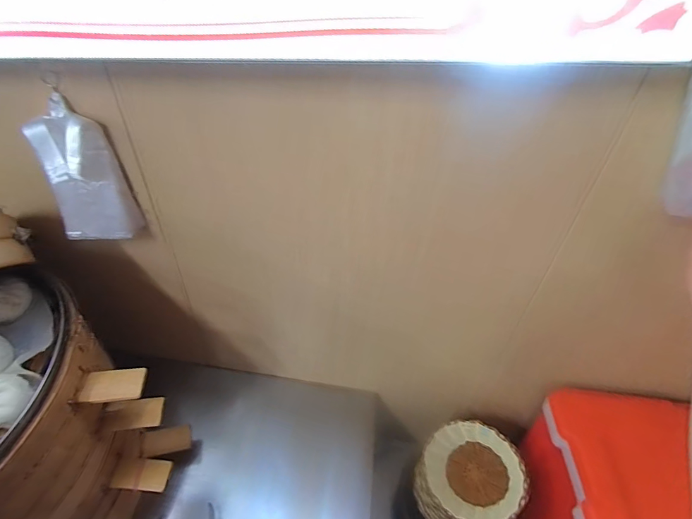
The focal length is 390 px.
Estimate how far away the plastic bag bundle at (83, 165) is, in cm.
58.1
